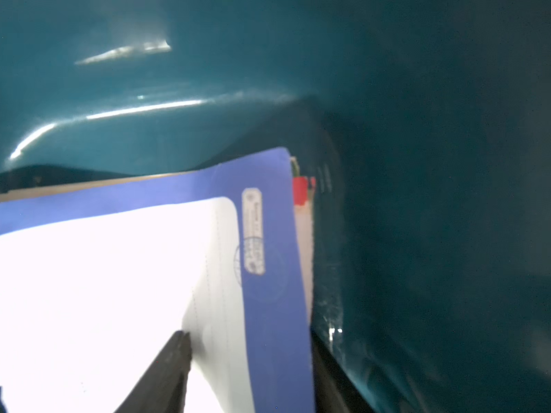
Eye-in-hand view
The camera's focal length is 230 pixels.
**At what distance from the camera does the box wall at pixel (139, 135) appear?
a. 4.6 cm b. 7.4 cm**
b

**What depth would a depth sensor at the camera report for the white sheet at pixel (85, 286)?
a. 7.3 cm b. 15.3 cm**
a

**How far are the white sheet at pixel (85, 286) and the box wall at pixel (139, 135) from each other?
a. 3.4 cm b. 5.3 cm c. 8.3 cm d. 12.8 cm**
b

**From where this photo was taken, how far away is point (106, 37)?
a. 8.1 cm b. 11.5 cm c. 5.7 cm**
c

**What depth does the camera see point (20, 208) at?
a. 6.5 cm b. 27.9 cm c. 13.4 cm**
a

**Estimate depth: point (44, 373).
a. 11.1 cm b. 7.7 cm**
b

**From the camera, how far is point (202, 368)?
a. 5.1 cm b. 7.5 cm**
b

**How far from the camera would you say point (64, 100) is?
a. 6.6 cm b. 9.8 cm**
a

